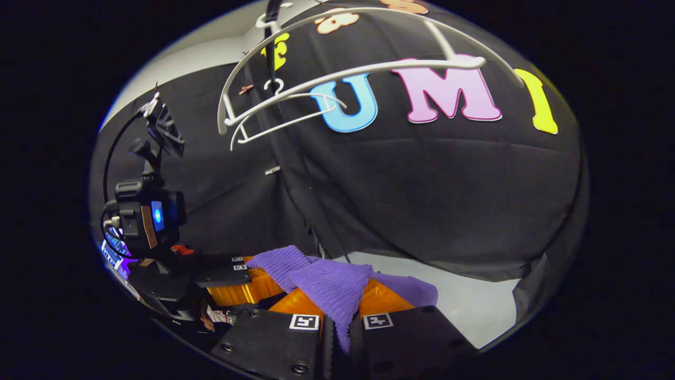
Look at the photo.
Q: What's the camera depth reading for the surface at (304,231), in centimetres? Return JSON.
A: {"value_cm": 124.7}
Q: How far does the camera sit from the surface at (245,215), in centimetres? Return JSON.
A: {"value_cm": 101.1}
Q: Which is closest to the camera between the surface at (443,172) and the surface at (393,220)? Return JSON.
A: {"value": "surface at (443,172)"}
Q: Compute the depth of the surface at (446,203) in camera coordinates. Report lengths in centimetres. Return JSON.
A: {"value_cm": 58.9}
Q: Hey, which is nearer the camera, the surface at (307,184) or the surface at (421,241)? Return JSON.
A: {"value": "surface at (421,241)"}
